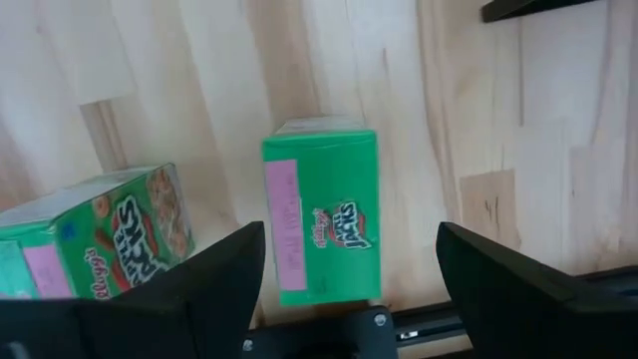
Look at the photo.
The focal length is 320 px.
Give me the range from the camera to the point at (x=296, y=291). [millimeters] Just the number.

134

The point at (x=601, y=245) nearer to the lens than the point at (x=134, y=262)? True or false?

false

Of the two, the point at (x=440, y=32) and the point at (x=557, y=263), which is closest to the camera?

point at (x=440, y=32)

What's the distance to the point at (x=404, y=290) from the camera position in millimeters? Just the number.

274

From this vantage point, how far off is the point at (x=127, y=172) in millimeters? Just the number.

220

